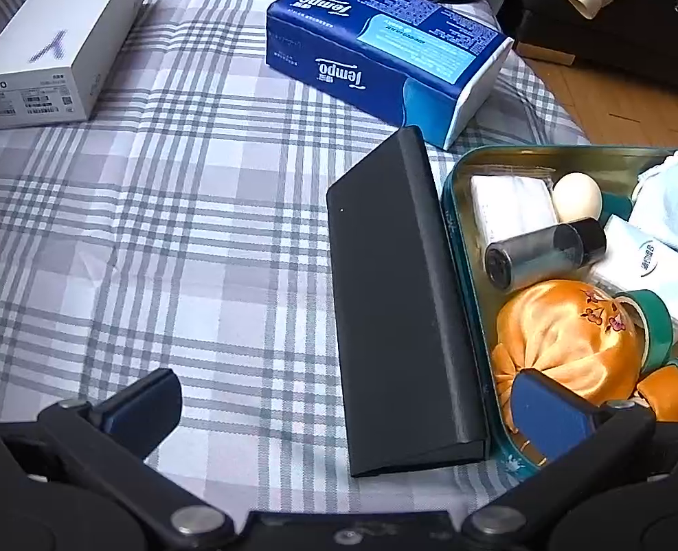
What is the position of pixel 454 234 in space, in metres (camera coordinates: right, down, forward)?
(0.064, -0.022, 0.279)

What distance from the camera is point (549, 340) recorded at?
9.05 inches

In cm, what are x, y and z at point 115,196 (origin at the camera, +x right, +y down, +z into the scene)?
(-14.1, -4.9, 30.1)

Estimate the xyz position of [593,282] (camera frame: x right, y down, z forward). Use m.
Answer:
(0.147, 0.006, 0.272)

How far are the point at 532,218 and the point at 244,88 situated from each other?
0.23 meters

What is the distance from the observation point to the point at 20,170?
0.31 m

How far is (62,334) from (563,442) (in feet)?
0.82

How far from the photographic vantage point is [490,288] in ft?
0.88

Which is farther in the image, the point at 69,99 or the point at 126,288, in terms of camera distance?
the point at 69,99

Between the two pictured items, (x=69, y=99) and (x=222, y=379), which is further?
(x=69, y=99)

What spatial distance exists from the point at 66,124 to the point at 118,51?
8.7 cm

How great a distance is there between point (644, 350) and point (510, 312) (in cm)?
7.5

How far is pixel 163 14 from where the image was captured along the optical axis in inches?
16.10

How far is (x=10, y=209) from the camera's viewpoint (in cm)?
29.2

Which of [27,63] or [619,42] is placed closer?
[27,63]

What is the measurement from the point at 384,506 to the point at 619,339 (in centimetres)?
13.6

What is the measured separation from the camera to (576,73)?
1.08 meters

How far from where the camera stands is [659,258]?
0.27 m

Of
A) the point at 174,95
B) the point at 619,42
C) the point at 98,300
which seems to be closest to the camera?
the point at 98,300

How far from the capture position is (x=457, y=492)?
22.5cm

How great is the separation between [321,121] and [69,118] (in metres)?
0.19

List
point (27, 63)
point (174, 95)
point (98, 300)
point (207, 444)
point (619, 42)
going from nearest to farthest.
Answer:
1. point (207, 444)
2. point (98, 300)
3. point (27, 63)
4. point (174, 95)
5. point (619, 42)

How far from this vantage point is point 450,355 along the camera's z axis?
19.8 centimetres
